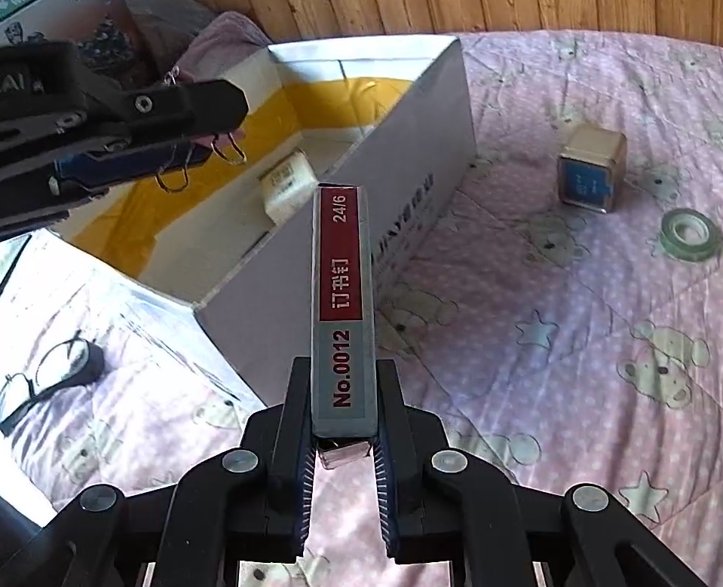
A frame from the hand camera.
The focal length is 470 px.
The picture puts the spot at <446, 349> at a depth of 29 cm.
The picture puts the spot at <713, 125> at a depth of 36 cm.
The picture puts the spot at <502, 521> at a depth of 7 cm.
The picture puts the spot at <316, 259> at a depth of 11 cm.
The picture puts the spot at <223, 252> at a depth of 42 cm.
The picture puts the spot at <306, 59> at a depth of 43 cm.
The estimated depth of the spot at <47, 30> from the camera is 63 cm.
From the spot at <713, 125> to the spot at <47, 30> it is 106 cm.
